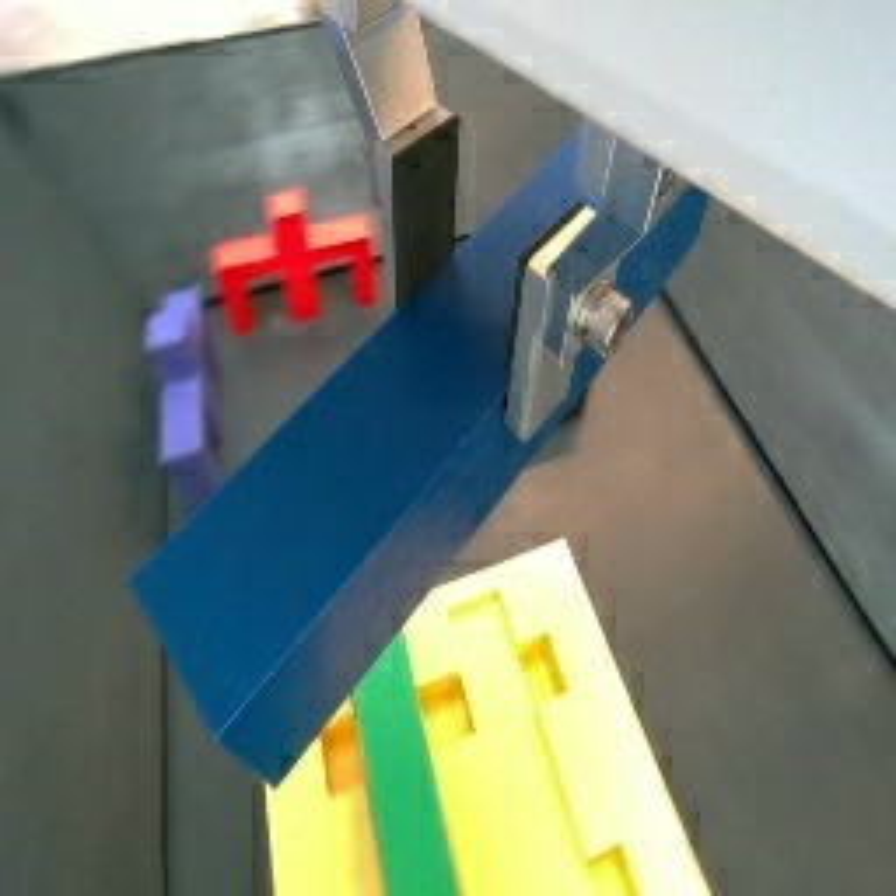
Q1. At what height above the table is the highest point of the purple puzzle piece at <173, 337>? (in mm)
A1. 99

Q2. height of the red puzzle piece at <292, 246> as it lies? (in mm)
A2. 99

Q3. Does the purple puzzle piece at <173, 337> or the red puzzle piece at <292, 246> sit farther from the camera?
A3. red puzzle piece

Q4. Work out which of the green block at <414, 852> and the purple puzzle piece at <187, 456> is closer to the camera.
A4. green block

